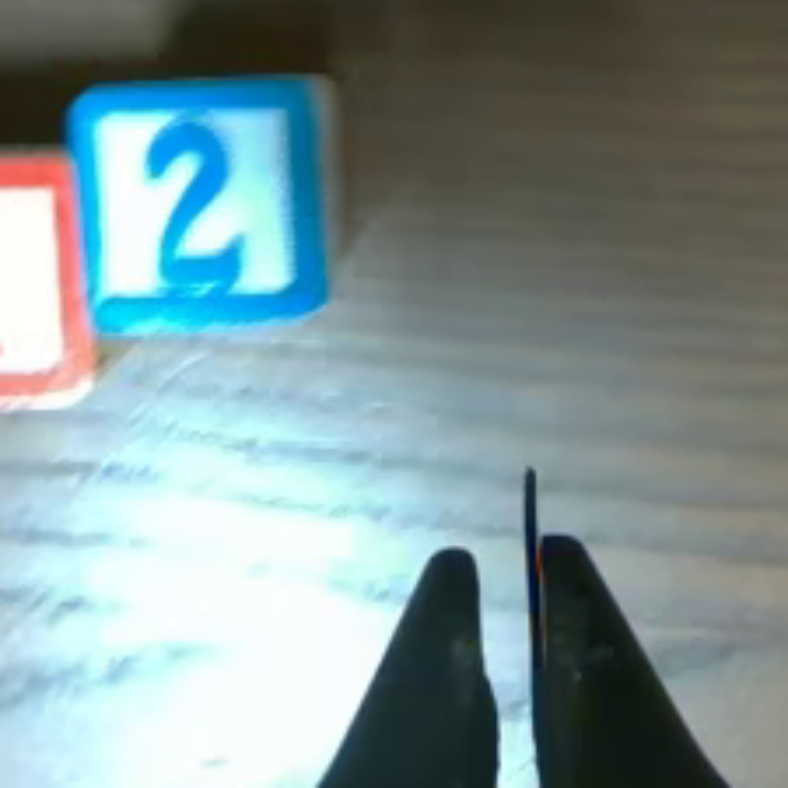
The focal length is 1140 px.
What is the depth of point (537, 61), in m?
0.17
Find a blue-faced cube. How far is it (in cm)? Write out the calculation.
Location: (201, 152)
Opposite edges: (82, 212), (330, 196)
Size in the image = sqrt((330 - 82)**2 + (212 - 196)**2) = 249 px
Actual size ~ 3.0 cm
Distance from the camera = focal length * actual size / size in the image = 1140 * 3.0 / 249 = 13.7 cm
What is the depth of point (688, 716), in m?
0.18
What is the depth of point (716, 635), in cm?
18.3
